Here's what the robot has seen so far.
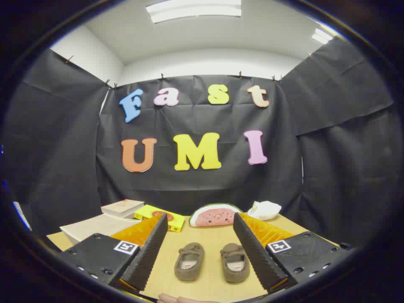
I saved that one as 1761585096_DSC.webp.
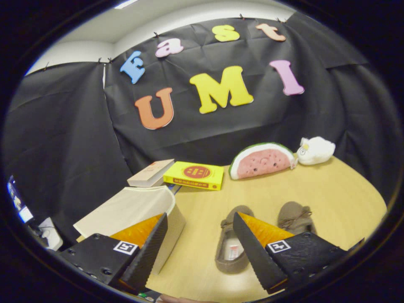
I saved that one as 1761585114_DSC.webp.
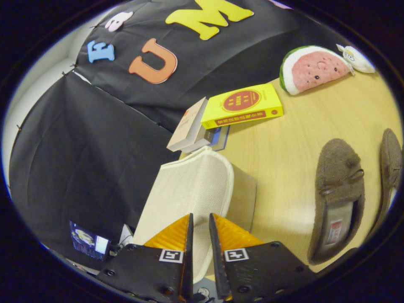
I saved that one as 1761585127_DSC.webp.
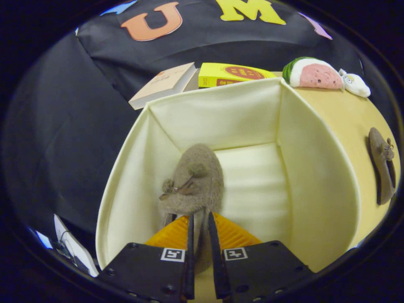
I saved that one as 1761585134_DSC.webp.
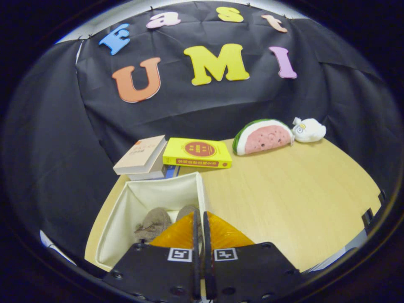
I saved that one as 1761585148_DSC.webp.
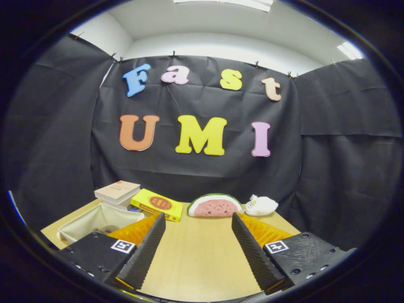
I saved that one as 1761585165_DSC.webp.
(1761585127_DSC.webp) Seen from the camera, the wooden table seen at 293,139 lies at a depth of 26.8 cm.
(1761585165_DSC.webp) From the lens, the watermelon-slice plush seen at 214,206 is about 64.0 cm away.
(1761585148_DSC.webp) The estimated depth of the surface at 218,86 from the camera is 70.7 cm.
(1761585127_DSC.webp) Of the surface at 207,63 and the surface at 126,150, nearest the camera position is the surface at 207,63.
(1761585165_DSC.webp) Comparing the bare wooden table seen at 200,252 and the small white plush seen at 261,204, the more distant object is the small white plush.
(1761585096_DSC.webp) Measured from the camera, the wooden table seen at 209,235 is 52.4 cm away.
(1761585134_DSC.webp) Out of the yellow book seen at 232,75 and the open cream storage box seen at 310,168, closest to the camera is the open cream storage box.
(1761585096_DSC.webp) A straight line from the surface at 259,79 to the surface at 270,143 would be 85.1 cm long.
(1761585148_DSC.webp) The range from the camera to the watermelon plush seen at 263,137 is 52.3 cm.
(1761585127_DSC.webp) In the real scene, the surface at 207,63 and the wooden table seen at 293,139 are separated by 61.2 cm, point to point.
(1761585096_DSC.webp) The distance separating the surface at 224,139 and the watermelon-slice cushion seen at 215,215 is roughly 65.4 cm.
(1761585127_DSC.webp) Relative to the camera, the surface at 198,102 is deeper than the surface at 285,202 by 41.8 cm.
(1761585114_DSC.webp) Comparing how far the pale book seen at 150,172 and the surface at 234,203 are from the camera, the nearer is the surface at 234,203.
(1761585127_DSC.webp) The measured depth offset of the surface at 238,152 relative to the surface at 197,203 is 23.8 cm.
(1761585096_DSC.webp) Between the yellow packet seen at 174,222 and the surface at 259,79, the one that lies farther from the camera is the surface at 259,79.
